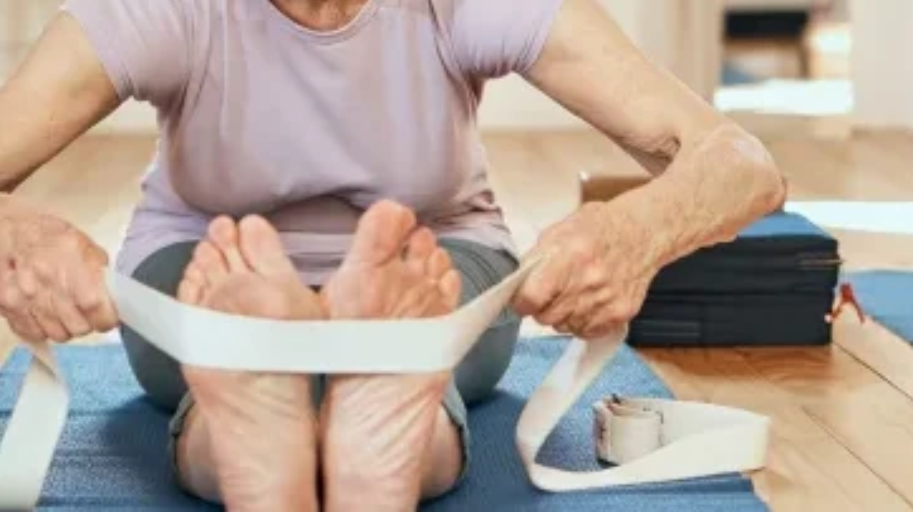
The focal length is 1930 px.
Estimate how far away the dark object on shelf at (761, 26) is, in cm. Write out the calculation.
Edges: (723, 24), (808, 23)
Actual size ≈ 32.1 cm
Apparent size = √((808 − 723)² + (24 − 23)²) = 85 px
Depth = focal length × actual size / apparent size = 1930 × 32.1 / 85 = 728.9 cm
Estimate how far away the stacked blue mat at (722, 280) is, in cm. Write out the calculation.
Edges: (651, 284), (839, 284)
Actual size ≈ 23.5 cm
Apparent size = 839 − 651 = 188 px
Depth = focal length × actual size / apparent size = 1930 × 23.5 / 188 = 241.2 cm
